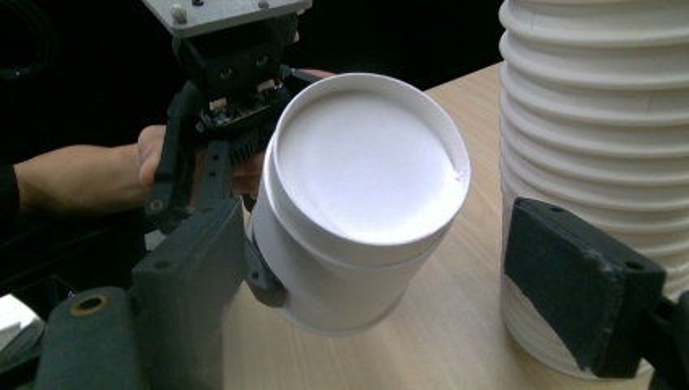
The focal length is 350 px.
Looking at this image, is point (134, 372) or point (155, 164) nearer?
point (134, 372)

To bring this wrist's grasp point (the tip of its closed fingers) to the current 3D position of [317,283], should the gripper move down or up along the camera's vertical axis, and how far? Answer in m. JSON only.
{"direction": "down", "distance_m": 0.023}

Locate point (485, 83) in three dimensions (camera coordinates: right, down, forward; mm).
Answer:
(210, -165, 522)

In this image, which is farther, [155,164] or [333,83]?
[155,164]

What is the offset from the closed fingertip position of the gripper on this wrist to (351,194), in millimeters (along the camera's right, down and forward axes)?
(-7, -7, -12)

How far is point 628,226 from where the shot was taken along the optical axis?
0.133 metres

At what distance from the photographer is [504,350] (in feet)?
0.736

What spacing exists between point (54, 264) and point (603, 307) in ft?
1.627

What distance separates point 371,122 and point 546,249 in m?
0.060

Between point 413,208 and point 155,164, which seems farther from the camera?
point 155,164

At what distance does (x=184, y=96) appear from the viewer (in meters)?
0.186

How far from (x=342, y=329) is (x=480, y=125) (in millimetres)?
363

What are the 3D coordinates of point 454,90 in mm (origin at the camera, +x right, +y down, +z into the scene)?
(166, -157, 531)

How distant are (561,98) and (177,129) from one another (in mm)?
164

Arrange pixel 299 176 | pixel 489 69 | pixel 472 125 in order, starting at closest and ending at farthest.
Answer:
1. pixel 299 176
2. pixel 472 125
3. pixel 489 69

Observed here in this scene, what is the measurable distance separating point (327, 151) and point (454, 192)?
0.039m

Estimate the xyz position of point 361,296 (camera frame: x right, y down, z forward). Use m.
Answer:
(0.006, 0.034, 0.118)

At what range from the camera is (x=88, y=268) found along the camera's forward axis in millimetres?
407

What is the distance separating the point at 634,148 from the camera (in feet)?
0.369

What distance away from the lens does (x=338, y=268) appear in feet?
0.337

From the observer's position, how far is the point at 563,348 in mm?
192

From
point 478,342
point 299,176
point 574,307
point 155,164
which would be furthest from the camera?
point 478,342

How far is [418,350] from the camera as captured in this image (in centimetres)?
23.9

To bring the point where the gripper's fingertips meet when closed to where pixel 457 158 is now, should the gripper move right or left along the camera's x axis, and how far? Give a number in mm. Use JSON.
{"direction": "right", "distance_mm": 26}

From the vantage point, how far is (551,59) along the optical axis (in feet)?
0.384

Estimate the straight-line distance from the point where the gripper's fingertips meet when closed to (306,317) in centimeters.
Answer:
5.8

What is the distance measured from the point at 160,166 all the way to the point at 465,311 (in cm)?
21.7
